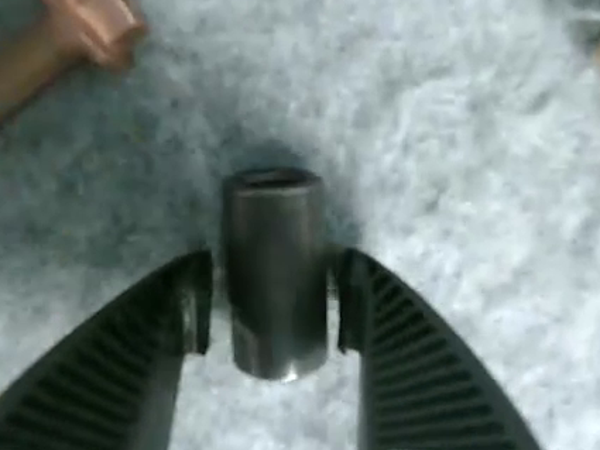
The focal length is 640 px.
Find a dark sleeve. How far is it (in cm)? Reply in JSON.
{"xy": [274, 230], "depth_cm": 9.9}
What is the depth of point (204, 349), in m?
0.107
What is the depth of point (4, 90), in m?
0.103
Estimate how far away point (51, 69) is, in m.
0.102
